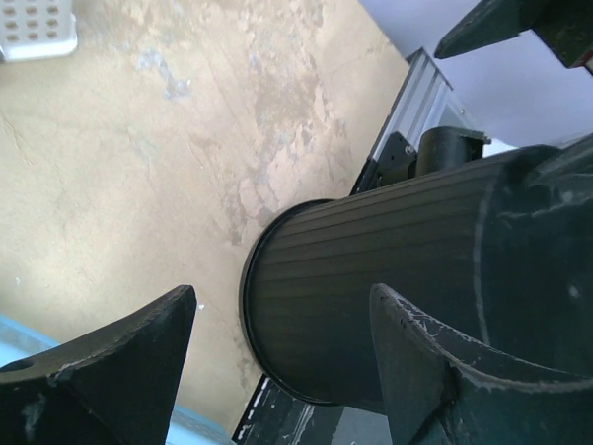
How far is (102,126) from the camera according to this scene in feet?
1.178

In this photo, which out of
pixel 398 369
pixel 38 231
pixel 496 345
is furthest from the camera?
pixel 38 231

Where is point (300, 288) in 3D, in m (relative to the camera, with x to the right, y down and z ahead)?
(0.003, 0.056, 0.324)

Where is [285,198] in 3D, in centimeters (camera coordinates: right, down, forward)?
(-1.3, -2.8, 46.4)

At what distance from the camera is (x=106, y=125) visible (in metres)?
0.361

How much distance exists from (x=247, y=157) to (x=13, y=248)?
0.779 ft

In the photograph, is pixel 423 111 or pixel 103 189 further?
pixel 423 111

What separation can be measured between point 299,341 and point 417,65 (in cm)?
54.7

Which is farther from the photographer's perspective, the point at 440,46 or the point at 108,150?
the point at 108,150

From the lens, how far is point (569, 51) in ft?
0.755

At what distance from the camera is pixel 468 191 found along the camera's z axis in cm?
22.1

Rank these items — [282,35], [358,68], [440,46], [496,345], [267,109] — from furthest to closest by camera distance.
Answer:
1. [358,68]
2. [282,35]
3. [267,109]
4. [440,46]
5. [496,345]

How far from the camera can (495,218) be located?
20.8cm

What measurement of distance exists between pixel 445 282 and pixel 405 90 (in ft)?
1.642

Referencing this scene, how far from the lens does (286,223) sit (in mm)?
406

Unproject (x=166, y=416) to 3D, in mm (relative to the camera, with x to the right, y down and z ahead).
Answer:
(-39, 58, 114)

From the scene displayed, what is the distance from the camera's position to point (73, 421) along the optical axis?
68mm

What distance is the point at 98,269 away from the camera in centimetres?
33.6

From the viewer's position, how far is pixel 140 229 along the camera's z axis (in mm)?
362

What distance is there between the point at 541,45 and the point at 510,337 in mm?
573

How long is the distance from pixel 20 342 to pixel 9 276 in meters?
0.076

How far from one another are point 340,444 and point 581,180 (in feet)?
1.229

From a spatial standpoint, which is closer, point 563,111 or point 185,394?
point 185,394
